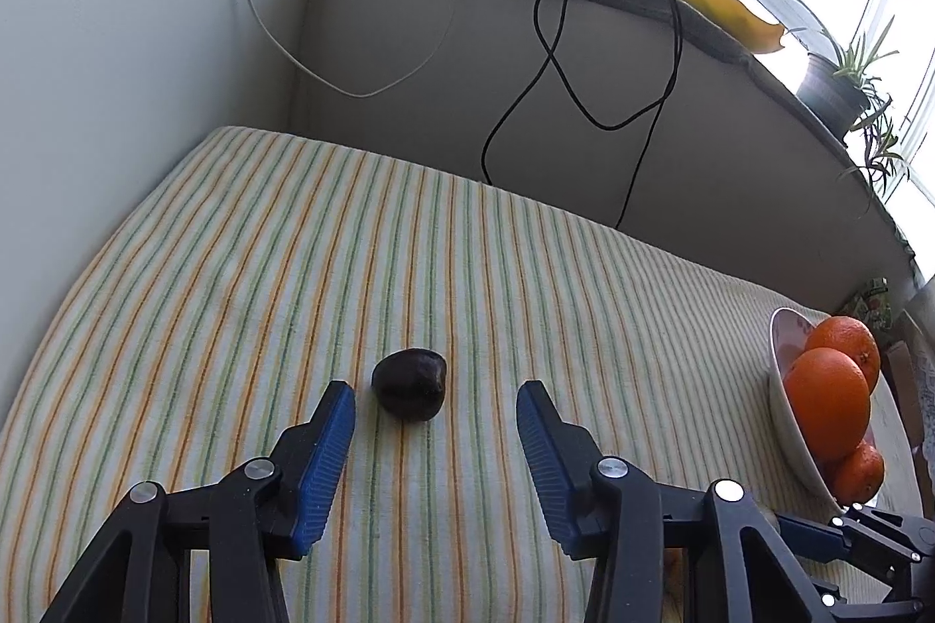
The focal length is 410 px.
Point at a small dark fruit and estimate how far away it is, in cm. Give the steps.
Pixel: (410, 388)
Edge pixels: (409, 348), (409, 423)
Apparent size = 423 - 348 = 75 px
True size ≈ 2.5 cm
Distance from the camera = focal length * true size / apparent size = 410 * 2.5 / 75 = 13.7 cm
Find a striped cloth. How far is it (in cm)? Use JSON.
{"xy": [311, 257], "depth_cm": 17.0}
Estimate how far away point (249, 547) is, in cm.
5.3
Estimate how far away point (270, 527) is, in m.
0.06
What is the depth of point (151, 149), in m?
0.17
